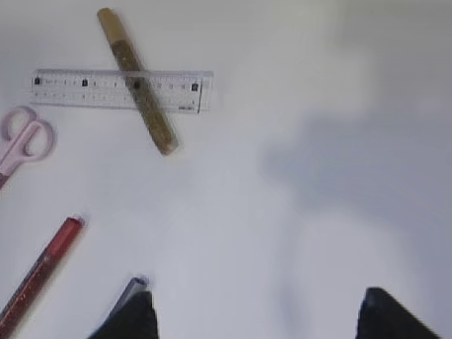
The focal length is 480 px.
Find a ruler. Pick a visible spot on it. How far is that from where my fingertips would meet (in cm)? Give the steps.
Where the fingertips would meet: at (254, 303), depth: about 12.1 cm
Ruler: at (183, 92), depth: about 35.9 cm
Forward = object depth - fingertip depth = 35.9 - 12.1 = 23.8 cm
Right of the fingertips: about -5.5 cm
Down from the fingertips: about -10.6 cm
Straight-line distance = sqrt(forward^2 + right^2 + down^2) = sqrt(23.8^2 + (-5.5)^2 + (-10.6)^2) = 26.6 cm
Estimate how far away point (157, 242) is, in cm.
36.1
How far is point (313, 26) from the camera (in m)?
0.345
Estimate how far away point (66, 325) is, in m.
0.375
